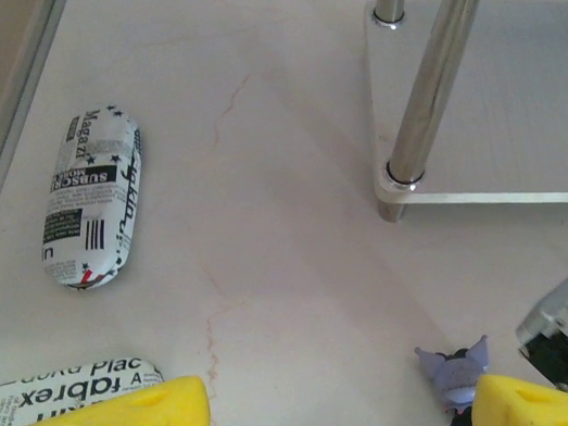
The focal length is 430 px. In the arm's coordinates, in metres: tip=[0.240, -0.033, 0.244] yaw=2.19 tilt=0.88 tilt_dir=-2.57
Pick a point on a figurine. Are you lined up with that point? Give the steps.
Figurine: pixel (455, 374)
Where the gripper would land if it went straight down: (324, 424)
Offset right in the picture ≈ 0.090 m
Offset up in the picture ≈ 0.029 m
Picture right, in the arm's axes = (cos(yaw), sin(yaw)) = (cos(2.19), sin(2.19)) = (-0.580, 0.814)
Picture up, in the arm's axes = (-sin(yaw), cos(yaw)) = (-0.814, -0.580)
Move = offset right · picture right + offset up · picture up = 0.090 · (-0.580, 0.814) + 0.029 · (-0.814, -0.580) = (-0.076, 0.056) m
New position = tip + move = (0.240, -0.033) + (-0.076, 0.056) = (0.164, 0.023) m
Distance to move = √((-0.076)² + 0.056²) = 0.094 m
Lined up (within 0.02 m)? 0.094 ≥ 0.02, so no
